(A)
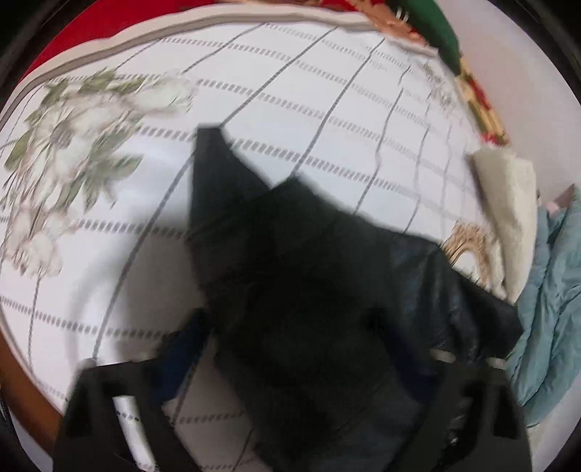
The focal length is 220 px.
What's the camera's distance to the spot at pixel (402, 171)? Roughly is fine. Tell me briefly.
About 19 centimetres from the camera.
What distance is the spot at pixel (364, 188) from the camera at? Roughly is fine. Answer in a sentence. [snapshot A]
Its depth is about 17 centimetres.
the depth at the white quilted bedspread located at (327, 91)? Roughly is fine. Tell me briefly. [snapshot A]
16 centimetres or so.
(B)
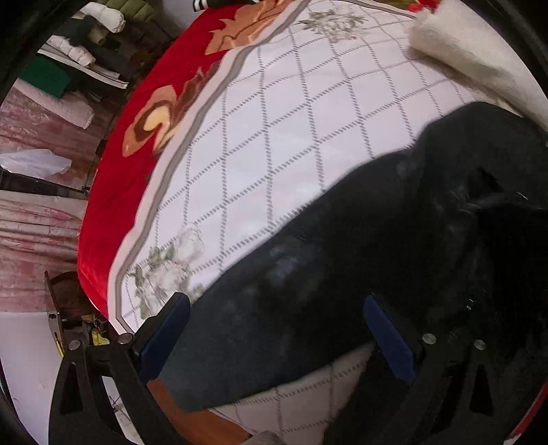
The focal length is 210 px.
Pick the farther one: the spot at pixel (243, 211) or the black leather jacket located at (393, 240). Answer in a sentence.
The spot at pixel (243, 211) is the farther one.
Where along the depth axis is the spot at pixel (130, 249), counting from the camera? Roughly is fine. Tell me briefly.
Around 27 centimetres.
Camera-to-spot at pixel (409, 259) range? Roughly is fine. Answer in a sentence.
The depth is 15 centimetres.
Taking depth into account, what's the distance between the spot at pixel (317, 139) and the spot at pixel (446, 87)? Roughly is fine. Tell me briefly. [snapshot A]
Straight line: 41 centimetres.
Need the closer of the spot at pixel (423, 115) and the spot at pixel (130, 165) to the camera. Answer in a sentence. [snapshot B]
That would be the spot at pixel (423, 115).
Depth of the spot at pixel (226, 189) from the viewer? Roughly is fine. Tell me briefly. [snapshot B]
Looks like 24 centimetres.
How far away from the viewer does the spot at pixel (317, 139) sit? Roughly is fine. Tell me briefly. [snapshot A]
Looks like 16 centimetres.
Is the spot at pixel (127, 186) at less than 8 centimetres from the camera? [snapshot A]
No.
